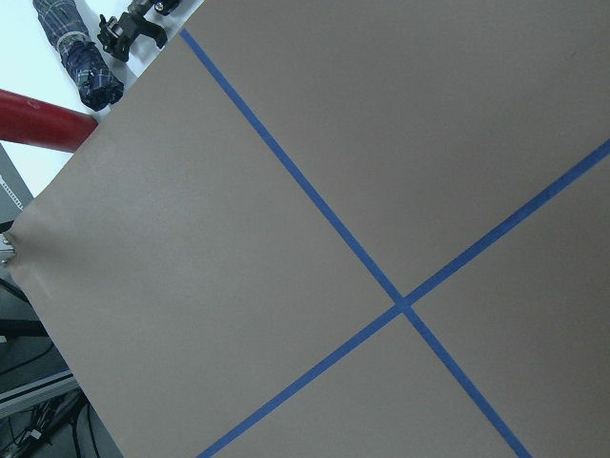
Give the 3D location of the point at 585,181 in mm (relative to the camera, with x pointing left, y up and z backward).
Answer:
(-243, 43, -383)

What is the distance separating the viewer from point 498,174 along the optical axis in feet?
1.334

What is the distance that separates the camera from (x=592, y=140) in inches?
15.01

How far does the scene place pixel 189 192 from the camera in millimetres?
517

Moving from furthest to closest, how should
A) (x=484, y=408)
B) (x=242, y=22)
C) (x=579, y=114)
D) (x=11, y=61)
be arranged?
(x=11, y=61) → (x=242, y=22) → (x=484, y=408) → (x=579, y=114)

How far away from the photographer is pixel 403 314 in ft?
1.432

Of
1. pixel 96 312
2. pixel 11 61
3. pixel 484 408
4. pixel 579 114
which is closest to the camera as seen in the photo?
pixel 579 114

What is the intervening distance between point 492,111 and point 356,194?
0.146 metres

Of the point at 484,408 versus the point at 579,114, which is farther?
the point at 484,408

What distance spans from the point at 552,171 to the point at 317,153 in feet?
0.721

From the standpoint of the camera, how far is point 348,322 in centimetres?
45.5

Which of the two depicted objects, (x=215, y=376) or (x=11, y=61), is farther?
(x=11, y=61)

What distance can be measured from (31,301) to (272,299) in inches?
14.01

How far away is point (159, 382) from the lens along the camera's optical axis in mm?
533

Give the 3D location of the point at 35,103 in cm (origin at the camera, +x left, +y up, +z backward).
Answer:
(36.0, 17.1, -59.0)

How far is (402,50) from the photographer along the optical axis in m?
0.434

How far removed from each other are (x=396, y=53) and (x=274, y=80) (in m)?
0.132

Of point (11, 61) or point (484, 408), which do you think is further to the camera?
point (11, 61)

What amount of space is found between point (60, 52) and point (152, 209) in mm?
320

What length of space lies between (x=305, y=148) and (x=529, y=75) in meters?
0.220

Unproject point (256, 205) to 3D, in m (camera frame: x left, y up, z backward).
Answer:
(0.053, 0.029, -0.488)

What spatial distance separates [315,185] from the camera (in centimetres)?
46.5

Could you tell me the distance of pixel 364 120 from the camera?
447mm
